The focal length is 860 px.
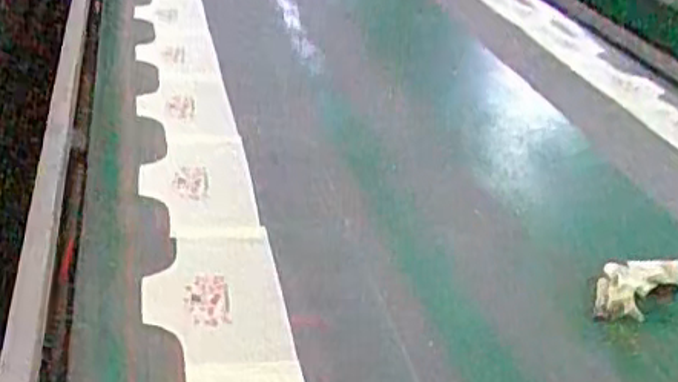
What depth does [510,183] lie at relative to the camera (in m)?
1.35

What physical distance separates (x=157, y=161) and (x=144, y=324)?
0.34 m

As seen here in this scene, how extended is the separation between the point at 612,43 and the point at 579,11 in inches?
9.46

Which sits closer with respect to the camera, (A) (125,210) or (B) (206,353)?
(B) (206,353)

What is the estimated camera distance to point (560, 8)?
6.674 feet

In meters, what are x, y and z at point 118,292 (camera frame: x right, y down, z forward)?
(-0.244, 0.112, 0.951)

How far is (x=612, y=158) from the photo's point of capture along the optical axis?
1.25 m

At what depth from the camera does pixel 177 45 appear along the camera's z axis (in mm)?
1633

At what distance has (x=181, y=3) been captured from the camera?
1.60 meters

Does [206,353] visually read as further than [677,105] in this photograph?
No

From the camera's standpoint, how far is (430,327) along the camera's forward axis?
1.12 meters

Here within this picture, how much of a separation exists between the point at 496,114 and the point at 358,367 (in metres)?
0.57

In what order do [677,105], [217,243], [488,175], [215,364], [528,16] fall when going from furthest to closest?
1. [528,16]
2. [677,105]
3. [488,175]
4. [217,243]
5. [215,364]

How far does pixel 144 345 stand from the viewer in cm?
86.5

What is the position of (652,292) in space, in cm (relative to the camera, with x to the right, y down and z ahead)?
(37.2, 12.0, 102.7)

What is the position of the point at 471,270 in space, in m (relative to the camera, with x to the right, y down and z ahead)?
(0.196, 0.118, 1.275)

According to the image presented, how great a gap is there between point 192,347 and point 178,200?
1.074 ft

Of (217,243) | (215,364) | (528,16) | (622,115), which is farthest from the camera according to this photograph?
(528,16)

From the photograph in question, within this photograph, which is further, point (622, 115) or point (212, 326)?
point (622, 115)

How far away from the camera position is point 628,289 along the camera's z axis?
98.8 cm

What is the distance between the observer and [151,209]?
1085 mm

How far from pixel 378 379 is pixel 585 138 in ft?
1.71

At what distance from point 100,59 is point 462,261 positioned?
2.497 feet
